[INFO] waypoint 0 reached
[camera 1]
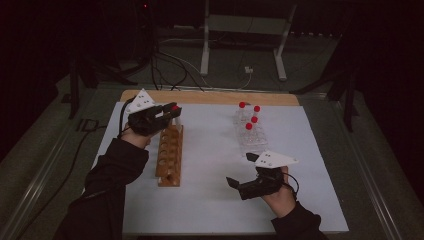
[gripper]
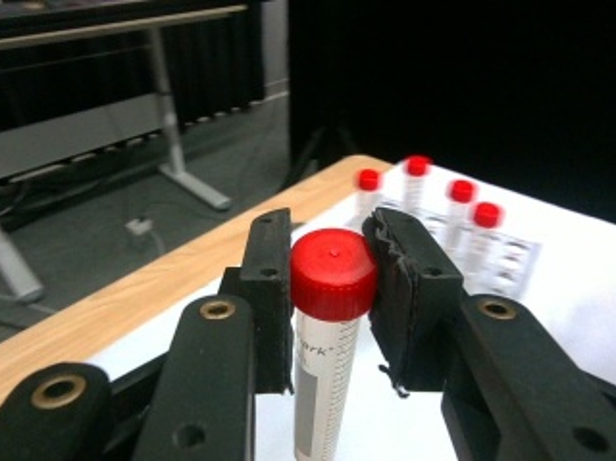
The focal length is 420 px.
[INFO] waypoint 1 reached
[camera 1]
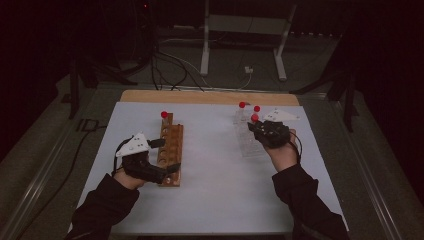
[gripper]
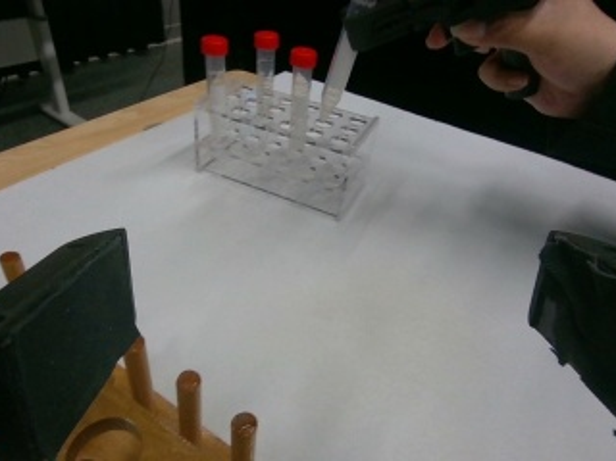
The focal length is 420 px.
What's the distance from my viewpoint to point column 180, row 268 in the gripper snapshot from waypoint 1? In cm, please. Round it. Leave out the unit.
31
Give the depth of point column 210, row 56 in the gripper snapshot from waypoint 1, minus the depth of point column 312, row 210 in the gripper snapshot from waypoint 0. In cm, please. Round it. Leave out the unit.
-23
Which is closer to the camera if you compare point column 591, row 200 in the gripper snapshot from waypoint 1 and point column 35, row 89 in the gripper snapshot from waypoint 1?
point column 591, row 200 in the gripper snapshot from waypoint 1
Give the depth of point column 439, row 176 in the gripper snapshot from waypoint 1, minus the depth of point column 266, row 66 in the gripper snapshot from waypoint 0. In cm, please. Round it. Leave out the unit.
-217
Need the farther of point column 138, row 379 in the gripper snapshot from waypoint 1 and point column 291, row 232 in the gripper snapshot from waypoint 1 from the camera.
point column 291, row 232 in the gripper snapshot from waypoint 1
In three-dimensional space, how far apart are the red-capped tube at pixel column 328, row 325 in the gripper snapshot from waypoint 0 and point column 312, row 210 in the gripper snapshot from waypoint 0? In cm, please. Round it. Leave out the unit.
49
